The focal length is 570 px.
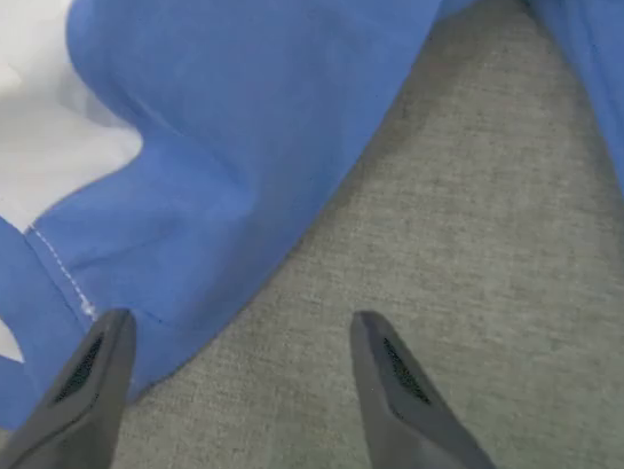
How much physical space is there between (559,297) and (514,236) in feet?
0.052

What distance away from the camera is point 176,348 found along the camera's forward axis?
0.125 meters

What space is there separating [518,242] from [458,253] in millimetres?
13

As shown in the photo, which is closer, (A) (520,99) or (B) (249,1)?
(B) (249,1)

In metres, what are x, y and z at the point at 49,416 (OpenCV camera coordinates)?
(-0.037, 0.026, 0.076)

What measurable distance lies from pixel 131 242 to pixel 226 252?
2.3 cm

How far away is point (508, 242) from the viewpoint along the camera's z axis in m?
0.131

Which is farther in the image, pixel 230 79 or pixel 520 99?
pixel 520 99

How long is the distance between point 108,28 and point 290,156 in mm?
43

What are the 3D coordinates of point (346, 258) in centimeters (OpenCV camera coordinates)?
(0.7, 0.6, 13.2)

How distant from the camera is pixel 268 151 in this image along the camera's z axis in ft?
0.371

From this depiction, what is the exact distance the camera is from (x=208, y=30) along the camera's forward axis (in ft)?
0.358

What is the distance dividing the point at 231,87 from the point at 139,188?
0.032 m

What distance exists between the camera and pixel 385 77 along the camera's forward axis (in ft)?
0.405

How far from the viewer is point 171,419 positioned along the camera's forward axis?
0.409 ft

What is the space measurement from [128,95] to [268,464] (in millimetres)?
83

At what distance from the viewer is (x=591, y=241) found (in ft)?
0.428

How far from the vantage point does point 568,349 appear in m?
0.124

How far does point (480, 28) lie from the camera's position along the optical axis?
14.7cm

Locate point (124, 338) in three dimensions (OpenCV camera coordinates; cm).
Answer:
(-3.2, 1.8, 9.3)
